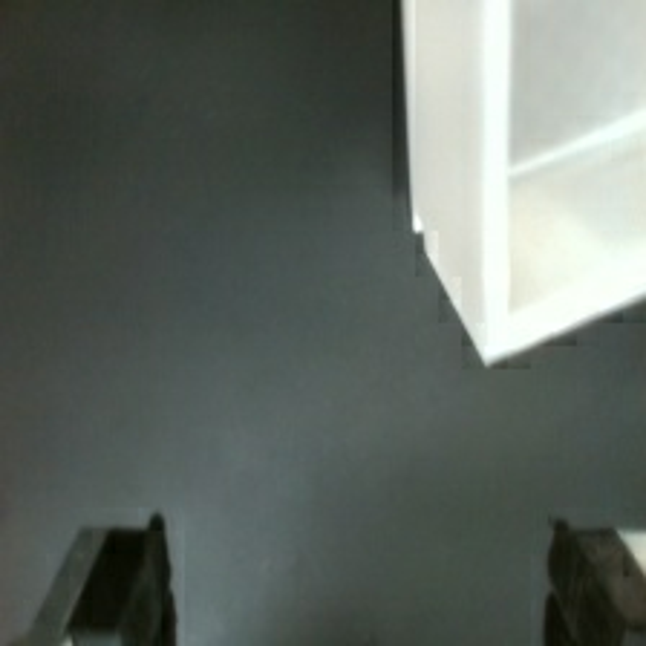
Pixel <237, 540> is at a depth of 6 inches.
Pixel <160, 125> is at a depth of 4 inches.
Pixel <445, 497> is at a depth of 6 inches.
Pixel <246, 575> is at a depth of 6 inches.
Pixel <356, 503> is at a depth of 6 inches.
Pixel <419, 119> is at a depth of 4 inches.
The image puts pixel <546, 517> at a depth of 6 inches.
Measured point to point, pixel <419, 119> and pixel <246, 575> are 4 inches apart.
